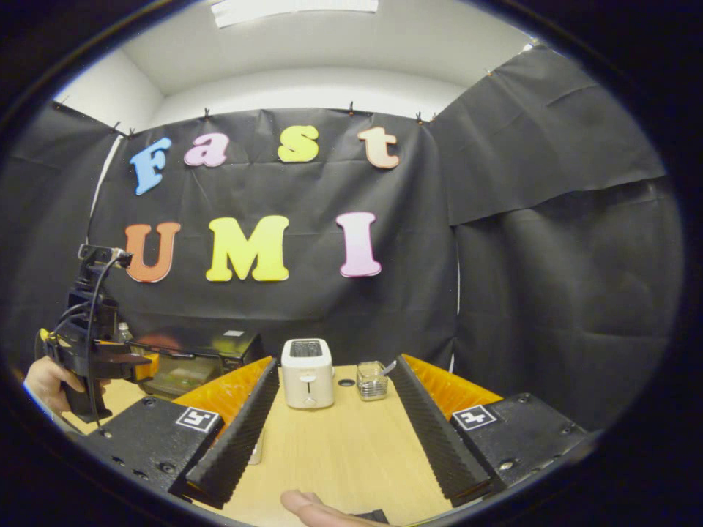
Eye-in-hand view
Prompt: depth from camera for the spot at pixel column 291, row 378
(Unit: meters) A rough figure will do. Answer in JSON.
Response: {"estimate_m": 0.49}

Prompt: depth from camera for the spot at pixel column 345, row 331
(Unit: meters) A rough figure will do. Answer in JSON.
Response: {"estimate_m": 0.92}

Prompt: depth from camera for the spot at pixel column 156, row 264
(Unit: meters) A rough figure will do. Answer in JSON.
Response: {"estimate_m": 0.79}

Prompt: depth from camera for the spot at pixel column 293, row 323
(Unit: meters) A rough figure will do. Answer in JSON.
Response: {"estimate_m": 0.89}

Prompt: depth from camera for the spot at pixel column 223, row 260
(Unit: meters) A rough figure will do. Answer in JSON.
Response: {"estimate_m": 0.87}

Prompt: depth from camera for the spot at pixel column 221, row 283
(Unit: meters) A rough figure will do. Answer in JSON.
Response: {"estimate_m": 0.86}

